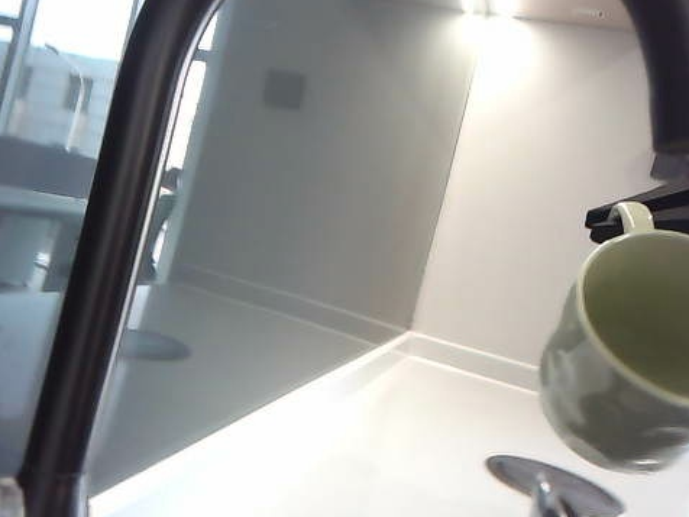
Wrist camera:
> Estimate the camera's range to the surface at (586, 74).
It's about 1201mm away.
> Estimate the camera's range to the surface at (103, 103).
It's about 368mm away.
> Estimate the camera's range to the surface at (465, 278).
It's about 1281mm away.
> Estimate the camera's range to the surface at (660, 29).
It's about 182mm away.
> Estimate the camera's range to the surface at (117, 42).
It's about 370mm away.
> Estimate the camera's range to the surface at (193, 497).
It's about 526mm away.
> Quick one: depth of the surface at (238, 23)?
I'd estimate 491mm.
